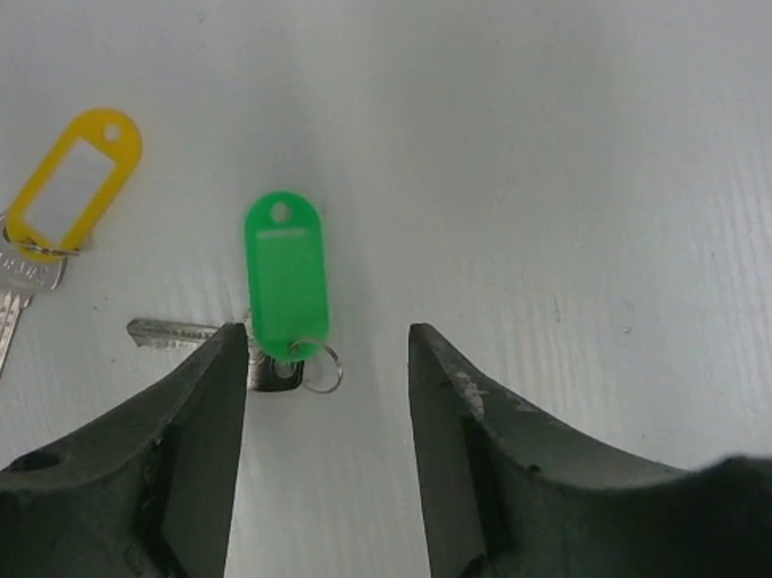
Operator: Please estimate the real-world length of the yellow-headed key seen at <95, 154>, taking its longest visible dimension. (Unit: cm)
Robot: 4.5
Operator: Would the green key seen at <287, 282> make it through a 4.4 cm-wide passage? Reply YES or NO.
Robot: YES
Operator: the yellow-headed key seen at <95, 154>, width
(Unit: cm)
Robot: 2.3
Operator: the depth at the yellow-headed key seen at <95, 154> (cm)?
Robot: 18.0
